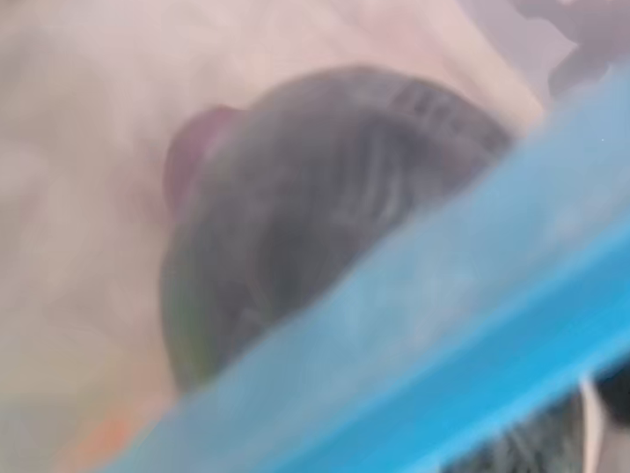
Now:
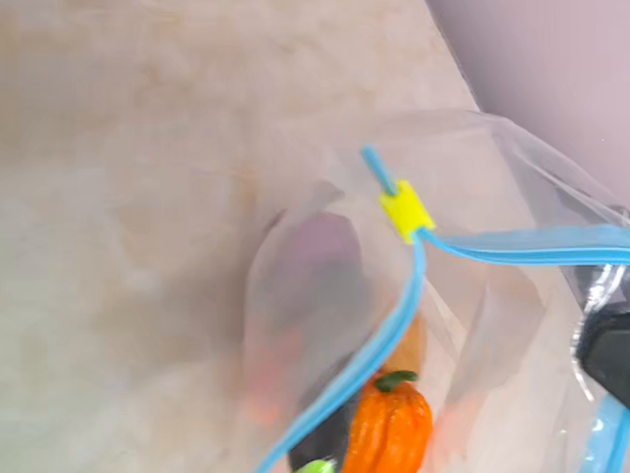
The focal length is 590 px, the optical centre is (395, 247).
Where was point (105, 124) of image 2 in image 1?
out of view
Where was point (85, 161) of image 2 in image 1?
out of view
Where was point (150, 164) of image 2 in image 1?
out of view
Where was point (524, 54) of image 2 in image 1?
out of view
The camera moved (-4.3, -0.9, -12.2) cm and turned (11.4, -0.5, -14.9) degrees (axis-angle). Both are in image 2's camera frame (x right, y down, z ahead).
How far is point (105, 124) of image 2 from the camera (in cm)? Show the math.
Match in image 1: out of view, so can't triangulate
Depth by eye ≈ 38.3 cm
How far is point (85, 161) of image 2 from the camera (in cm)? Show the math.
Match in image 1: out of view, so can't triangulate
Depth by eye ≈ 36.7 cm
